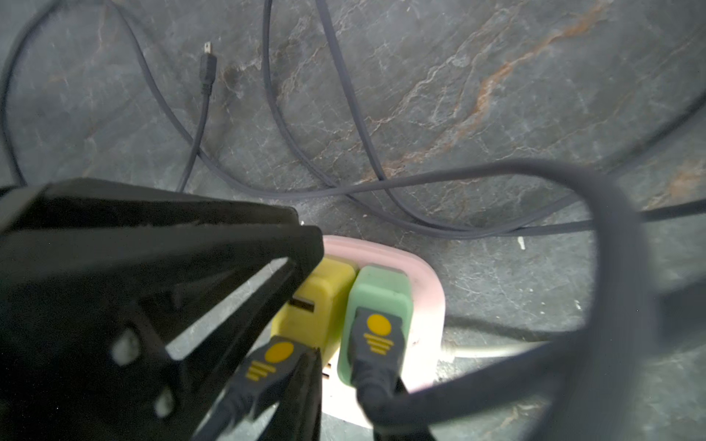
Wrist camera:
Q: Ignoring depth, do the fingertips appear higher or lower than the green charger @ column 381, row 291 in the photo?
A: Lower.
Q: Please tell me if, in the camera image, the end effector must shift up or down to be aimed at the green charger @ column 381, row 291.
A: Up.
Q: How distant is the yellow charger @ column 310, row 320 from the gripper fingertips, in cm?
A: 2.0 centimeters.
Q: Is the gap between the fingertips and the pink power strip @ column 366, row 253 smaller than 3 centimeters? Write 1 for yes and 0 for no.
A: 0
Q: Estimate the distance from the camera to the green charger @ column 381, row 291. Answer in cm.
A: 9.7 centimeters.
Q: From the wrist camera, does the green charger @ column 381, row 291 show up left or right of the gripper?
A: Right.
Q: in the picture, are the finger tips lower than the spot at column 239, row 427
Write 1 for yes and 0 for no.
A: 0.
